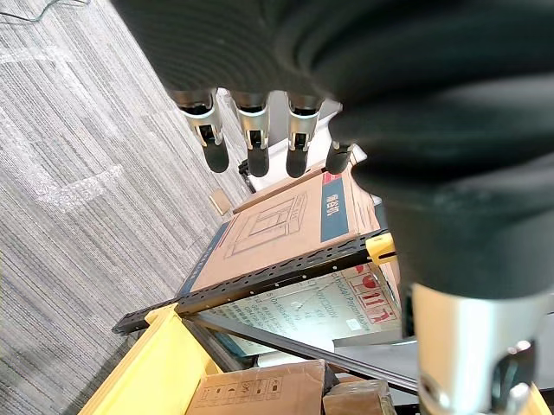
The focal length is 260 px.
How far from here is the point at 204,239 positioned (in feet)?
3.323

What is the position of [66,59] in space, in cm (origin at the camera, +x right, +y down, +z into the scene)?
(-64.5, -46.5, 75.8)

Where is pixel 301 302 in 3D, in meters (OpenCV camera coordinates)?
(0.045, 0.224, 0.677)

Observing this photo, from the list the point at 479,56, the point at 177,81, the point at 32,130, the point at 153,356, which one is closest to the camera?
the point at 479,56

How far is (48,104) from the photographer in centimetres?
67.9

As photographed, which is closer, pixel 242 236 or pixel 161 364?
pixel 161 364

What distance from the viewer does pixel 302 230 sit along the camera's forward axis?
0.706 metres

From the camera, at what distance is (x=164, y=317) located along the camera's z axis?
1.740 ft

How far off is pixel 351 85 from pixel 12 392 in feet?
2.296

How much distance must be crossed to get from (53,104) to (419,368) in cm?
96.6

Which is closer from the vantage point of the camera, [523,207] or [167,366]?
[523,207]

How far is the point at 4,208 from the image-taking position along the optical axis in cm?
52.2

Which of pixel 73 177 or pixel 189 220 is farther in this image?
pixel 189 220

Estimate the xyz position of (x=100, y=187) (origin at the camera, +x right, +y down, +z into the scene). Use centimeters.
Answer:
(-51.2, -8.2, 72.4)

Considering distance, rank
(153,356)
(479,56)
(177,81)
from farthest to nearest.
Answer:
(153,356), (177,81), (479,56)

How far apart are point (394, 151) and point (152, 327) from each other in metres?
0.596

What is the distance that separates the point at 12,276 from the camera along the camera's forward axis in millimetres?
493

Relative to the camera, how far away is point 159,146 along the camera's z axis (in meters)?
0.976

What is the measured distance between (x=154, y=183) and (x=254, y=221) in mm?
369

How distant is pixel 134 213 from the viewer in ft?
2.567

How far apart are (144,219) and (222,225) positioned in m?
0.339

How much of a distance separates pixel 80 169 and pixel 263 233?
0.528 m

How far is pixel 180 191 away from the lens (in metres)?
0.990
